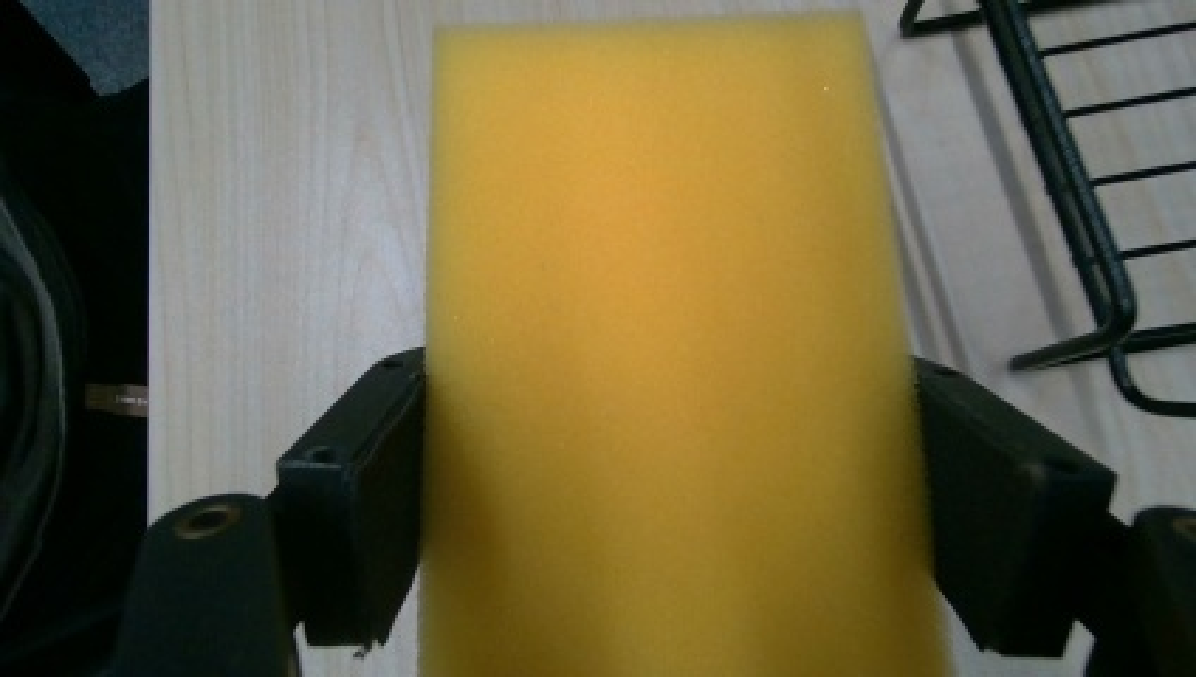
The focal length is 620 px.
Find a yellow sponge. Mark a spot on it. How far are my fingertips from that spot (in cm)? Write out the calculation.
Where the fingertips would meet: pixel (645, 373), depth: about 11.2 cm
Yellow sponge: pixel (675, 528), depth: about 7.0 cm
Forward = object depth - fingertip depth = 7.0 - 11.2 = -4.2 cm
Right of the fingertips: about 0.0 cm
Down from the fingertips: about 1.5 cm
Total distance = sqrt(forward^2 + right^2 + down^2) = sqrt((-4.2)^2 + 0.0^2 + 1.5^2) = 4.5 cm
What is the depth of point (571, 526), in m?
0.070
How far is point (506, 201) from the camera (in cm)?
7.8
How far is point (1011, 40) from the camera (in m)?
0.139
